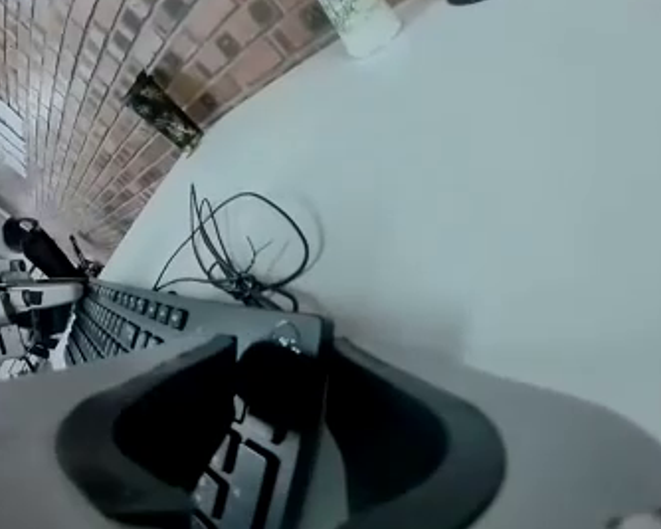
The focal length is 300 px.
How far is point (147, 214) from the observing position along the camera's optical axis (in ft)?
1.684

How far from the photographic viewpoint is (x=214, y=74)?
0.482 m

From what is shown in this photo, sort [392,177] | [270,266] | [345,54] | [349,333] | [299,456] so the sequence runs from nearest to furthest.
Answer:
[299,456]
[349,333]
[392,177]
[270,266]
[345,54]

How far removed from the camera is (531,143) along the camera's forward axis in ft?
0.408

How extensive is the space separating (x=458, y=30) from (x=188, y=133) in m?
0.572

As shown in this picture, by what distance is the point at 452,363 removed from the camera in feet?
0.359

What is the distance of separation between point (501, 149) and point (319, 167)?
0.135m

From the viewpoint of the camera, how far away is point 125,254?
0.465m

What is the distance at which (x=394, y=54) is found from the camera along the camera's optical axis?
0.803 ft

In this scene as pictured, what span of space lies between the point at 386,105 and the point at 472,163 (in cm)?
10.4

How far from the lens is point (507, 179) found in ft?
0.413

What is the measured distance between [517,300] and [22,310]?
510 millimetres

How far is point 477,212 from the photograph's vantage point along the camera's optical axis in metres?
0.129

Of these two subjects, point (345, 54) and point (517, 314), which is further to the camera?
point (345, 54)

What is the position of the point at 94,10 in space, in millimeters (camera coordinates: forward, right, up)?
(355, -492, 512)

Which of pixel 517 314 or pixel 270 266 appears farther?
pixel 270 266

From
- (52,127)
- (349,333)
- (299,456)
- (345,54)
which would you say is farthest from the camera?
(52,127)

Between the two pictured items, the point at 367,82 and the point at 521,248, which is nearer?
the point at 521,248

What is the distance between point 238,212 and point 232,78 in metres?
0.393

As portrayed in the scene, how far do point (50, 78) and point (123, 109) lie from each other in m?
0.322

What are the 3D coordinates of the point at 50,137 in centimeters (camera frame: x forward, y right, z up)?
(87.7, -122.1, 49.2)

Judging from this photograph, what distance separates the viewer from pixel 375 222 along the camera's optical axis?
0.539 feet

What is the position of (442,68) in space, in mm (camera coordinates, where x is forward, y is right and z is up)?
(191, 91, 142)
